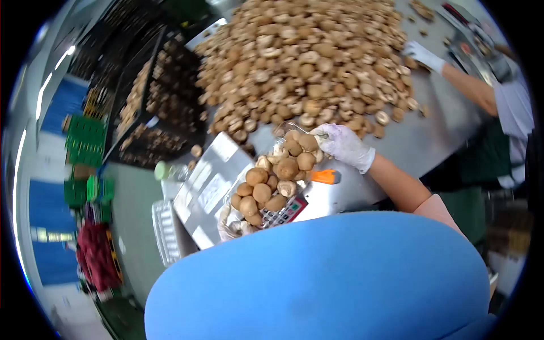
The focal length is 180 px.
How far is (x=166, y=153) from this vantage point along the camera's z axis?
1.971 ft

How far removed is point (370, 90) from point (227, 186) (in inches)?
17.79

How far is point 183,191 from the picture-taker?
482 mm

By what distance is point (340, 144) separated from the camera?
315mm

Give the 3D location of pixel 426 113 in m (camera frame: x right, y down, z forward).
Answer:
(0.484, -0.184, 0.363)

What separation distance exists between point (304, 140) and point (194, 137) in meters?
0.46

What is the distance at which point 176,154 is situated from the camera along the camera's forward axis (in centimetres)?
63.0

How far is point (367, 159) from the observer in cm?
29.3

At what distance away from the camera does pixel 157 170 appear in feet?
1.66

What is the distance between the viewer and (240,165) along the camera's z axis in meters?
0.44

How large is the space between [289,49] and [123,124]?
678 millimetres

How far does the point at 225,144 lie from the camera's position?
17.83 inches

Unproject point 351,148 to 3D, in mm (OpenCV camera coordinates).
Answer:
(148, -45, 305)

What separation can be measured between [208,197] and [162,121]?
0.28 metres

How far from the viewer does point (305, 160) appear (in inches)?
13.45

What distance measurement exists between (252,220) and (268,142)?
257 mm

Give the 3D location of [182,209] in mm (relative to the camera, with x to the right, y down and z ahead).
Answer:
(-275, 112, 474)

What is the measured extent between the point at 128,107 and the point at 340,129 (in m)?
0.77
